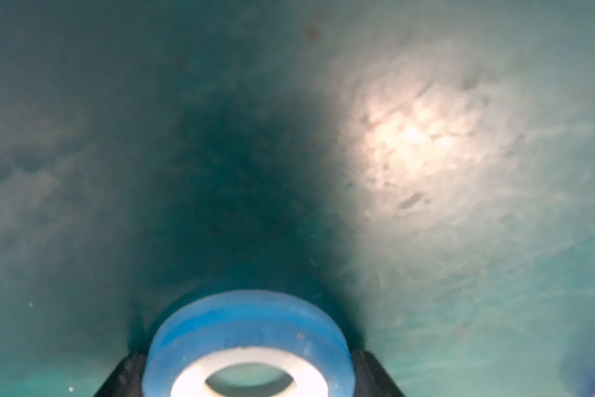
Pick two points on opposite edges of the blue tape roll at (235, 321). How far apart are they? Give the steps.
Physical size ≈ 5.0 cm
Edges: (145, 368), (352, 368)
Size in pixels = 352 - 145 = 207 px
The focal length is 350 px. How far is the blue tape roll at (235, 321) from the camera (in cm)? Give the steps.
Depth = focal length * physical size / size in pixels = 350 * 5.0 / 207 = 8.5 cm
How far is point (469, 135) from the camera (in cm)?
6.5
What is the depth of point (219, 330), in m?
0.079
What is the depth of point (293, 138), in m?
0.064
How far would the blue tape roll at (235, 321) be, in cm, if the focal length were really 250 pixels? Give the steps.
Depth = focal length * physical size / size in pixels = 250 * 5.0 / 207 = 6.0 cm
